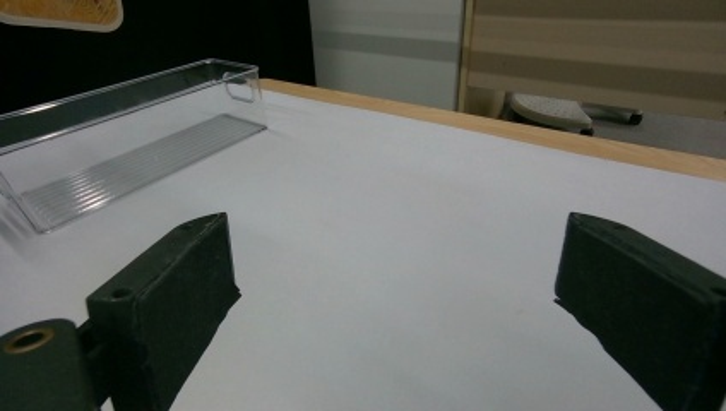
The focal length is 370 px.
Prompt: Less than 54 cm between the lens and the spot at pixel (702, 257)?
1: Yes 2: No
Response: 1

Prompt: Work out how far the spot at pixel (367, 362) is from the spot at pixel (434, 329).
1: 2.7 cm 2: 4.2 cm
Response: 2

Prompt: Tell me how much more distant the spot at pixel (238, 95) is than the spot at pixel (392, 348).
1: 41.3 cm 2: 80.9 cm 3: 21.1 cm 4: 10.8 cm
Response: 3

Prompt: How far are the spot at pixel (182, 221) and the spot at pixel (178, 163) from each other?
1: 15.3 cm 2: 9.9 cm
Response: 2

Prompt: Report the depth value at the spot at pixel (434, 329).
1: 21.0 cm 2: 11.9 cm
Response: 1

